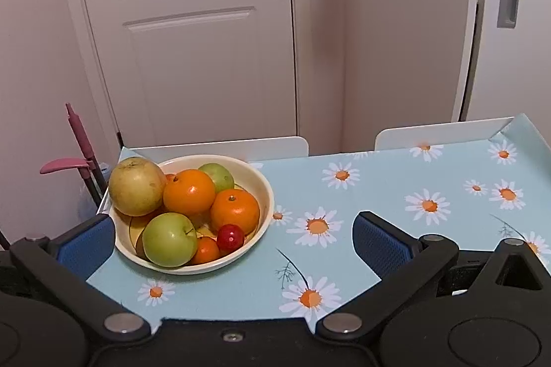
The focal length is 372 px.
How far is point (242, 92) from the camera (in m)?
1.449
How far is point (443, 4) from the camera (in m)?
0.554
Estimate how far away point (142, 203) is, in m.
0.404
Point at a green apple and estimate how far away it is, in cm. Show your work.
Position in the image: (169, 239)
Endpoints: (143, 246), (197, 235)
Apparent size = √((197 − 143)² + (246 − 235)²) = 55 px
Physical size ≈ 5.3 cm
Depth = focal length × physical size ÷ apparent size = 372 × 5.3 ÷ 55 = 35.8 cm
